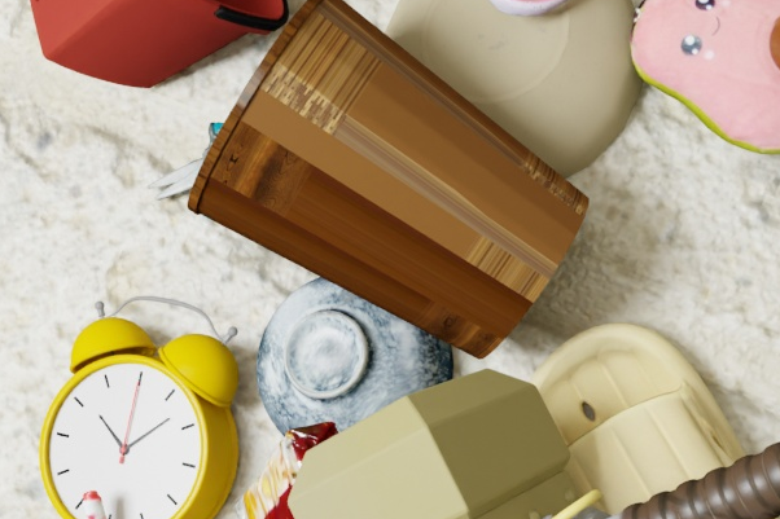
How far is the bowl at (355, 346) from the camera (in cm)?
65.5
